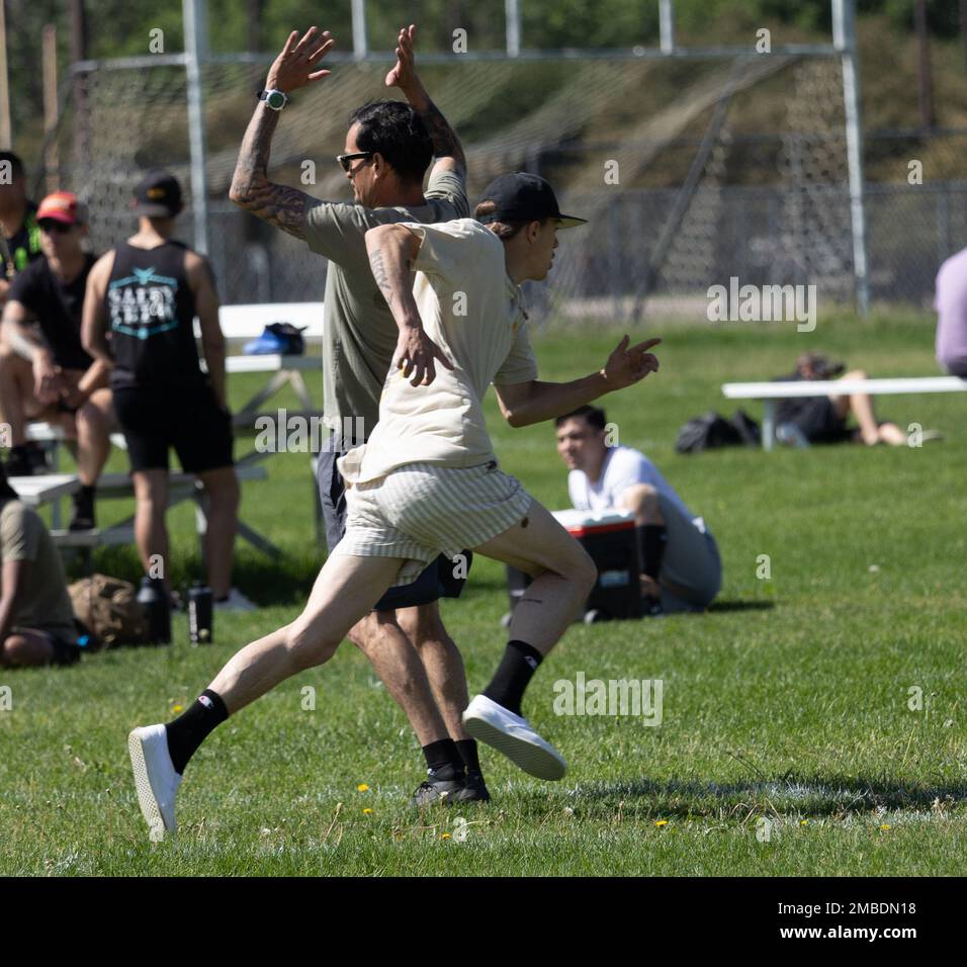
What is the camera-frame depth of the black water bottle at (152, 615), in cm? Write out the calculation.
Edges: (148, 576), (164, 645)
Actual size across the line of sight ≈ 37.7 cm
Size in pixels = √((164 − 148)² + (645 − 576)²) = 71 px
Focal length ≈ 1970 px
Depth = focal length × actual size ÷ size in pixels = 1970 × 37.7 ÷ 71 = 1046.0 cm
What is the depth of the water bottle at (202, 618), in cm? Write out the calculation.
Edges: (200, 585), (200, 645)
Actual size across the line of sight ≈ 31.3 cm
Size in pixels = 645 − 585 = 60 px
Depth = focal length × actual size ÷ size in pixels = 1970 × 31.3 ÷ 60 = 1027.7 cm
